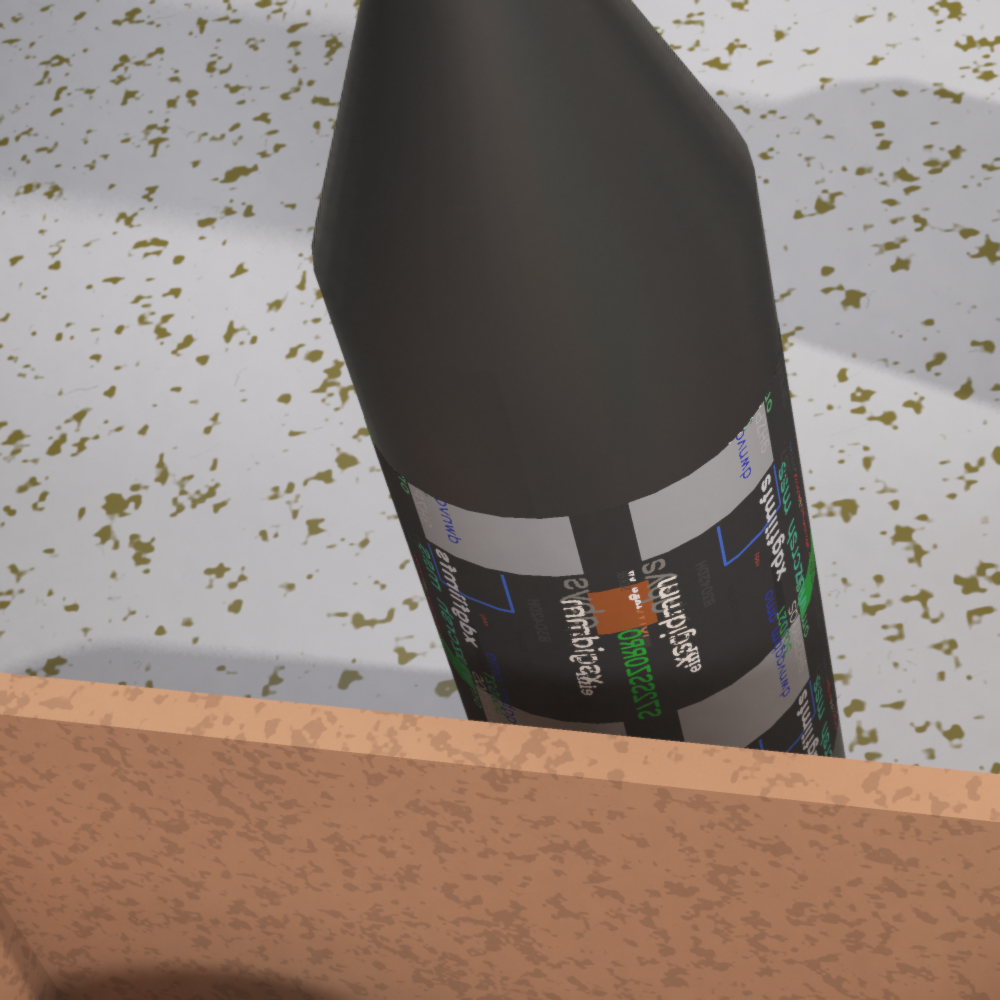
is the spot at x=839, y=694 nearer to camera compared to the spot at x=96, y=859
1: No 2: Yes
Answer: 1
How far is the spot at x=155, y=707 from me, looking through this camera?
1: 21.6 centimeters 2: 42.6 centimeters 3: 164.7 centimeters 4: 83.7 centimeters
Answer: 2
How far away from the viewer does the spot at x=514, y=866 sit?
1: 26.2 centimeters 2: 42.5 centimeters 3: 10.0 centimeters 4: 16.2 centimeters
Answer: 2
